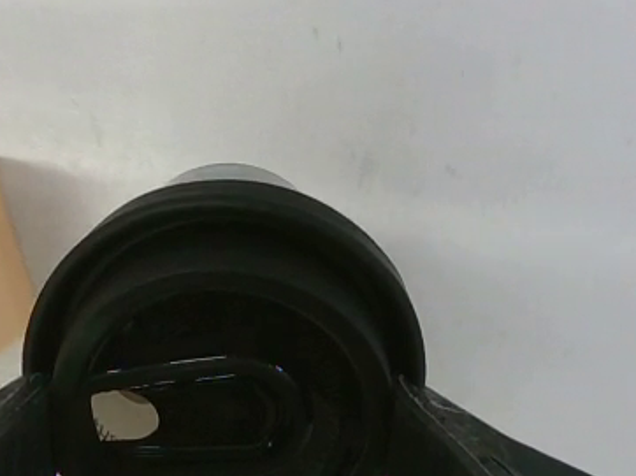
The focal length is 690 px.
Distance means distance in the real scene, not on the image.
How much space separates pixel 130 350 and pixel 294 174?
0.32 m

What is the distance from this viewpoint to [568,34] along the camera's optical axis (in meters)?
0.48

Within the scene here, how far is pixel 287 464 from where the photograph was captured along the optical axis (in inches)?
5.67

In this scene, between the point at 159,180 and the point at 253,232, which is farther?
the point at 159,180

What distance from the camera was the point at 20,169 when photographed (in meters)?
0.41

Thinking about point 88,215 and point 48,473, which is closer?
point 48,473

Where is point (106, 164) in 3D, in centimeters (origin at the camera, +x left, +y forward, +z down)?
(13.3, 42.4, -4.7)

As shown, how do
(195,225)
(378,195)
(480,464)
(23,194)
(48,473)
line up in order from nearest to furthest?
(480,464), (48,473), (195,225), (23,194), (378,195)

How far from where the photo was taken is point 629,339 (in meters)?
0.48

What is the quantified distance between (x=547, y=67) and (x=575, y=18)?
0.122ft

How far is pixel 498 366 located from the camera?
0.47 meters

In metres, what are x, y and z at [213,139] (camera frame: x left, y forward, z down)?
(0.067, 0.436, -0.062)

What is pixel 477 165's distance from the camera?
46.6 centimetres

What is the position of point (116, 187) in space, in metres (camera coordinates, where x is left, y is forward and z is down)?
(0.127, 0.425, -0.032)

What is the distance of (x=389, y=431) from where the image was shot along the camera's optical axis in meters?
0.13

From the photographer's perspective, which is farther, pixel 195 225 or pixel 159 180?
pixel 159 180

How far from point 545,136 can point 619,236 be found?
0.271 feet

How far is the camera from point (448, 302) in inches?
18.23

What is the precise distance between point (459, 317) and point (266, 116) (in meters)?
0.18

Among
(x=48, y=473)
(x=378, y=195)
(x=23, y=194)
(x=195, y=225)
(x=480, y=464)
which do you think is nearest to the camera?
(x=480, y=464)

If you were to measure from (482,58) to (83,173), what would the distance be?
266mm

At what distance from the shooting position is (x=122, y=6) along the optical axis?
42.5cm

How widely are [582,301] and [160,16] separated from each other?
0.33m
